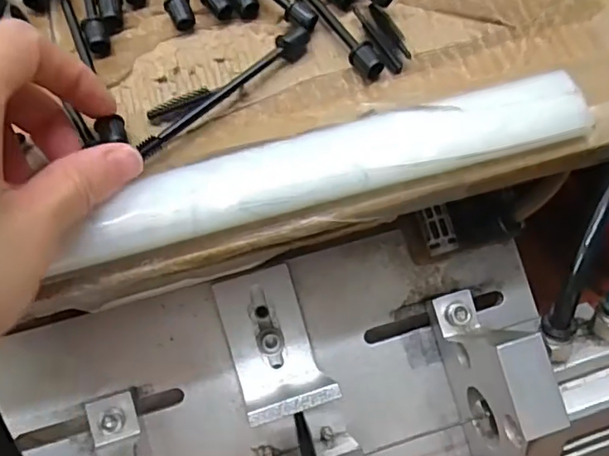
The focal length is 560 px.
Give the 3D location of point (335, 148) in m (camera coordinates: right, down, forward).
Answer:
(0.011, -0.028, 0.198)

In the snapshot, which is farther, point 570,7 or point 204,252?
point 570,7

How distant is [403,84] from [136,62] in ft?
0.360

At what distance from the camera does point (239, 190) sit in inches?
7.61

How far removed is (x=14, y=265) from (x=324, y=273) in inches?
6.48

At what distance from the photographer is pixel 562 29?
0.234 meters

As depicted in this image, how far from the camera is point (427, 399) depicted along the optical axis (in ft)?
0.905

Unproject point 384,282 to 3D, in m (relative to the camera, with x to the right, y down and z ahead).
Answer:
(0.040, 0.028, 0.283)

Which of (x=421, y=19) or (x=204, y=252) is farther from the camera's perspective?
(x=421, y=19)

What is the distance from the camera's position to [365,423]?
272 millimetres

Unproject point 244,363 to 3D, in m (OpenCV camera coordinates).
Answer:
(-0.029, 0.064, 0.263)

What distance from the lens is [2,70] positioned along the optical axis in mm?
153

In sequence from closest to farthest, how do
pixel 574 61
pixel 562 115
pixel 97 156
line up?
pixel 97 156 < pixel 562 115 < pixel 574 61

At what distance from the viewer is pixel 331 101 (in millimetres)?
220

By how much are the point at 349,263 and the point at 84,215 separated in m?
0.141

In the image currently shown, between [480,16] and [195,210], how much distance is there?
0.147 metres

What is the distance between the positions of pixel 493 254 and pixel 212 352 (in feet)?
0.500

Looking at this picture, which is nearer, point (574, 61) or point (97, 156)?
point (97, 156)

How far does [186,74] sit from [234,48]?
0.075ft

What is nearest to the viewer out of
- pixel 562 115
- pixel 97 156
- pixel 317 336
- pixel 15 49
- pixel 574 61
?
pixel 15 49

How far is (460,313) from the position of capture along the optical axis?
0.267 m

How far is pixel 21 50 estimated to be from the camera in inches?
6.38

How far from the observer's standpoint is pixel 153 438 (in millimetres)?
260
